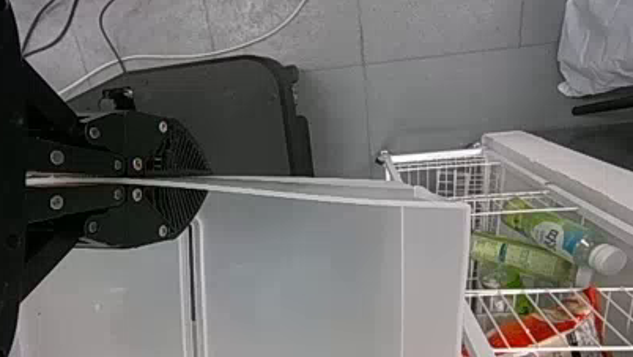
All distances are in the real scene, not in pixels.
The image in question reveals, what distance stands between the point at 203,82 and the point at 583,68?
871 mm

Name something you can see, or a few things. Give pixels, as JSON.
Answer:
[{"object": "white bin", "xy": [309, 276]}]

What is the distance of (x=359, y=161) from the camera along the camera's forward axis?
101.9 cm

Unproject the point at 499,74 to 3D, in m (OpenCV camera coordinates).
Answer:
(0.490, -0.278, 0.914)

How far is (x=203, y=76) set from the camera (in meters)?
0.653

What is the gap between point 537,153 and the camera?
724 millimetres

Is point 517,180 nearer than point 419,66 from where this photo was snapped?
Yes

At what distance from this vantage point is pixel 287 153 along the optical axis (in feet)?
2.239

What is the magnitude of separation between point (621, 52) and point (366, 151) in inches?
23.58

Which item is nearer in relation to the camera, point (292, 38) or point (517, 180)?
point (517, 180)

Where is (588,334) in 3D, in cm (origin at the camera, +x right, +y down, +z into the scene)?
(26.7, 15.4, 33.7)

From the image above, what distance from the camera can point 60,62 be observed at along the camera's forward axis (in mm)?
1000

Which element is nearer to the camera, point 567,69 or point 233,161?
point 233,161

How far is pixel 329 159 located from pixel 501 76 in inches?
20.34

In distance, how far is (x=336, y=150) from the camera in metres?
1.014

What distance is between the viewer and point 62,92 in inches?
40.51

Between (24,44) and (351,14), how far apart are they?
0.965 meters

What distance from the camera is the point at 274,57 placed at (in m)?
0.947
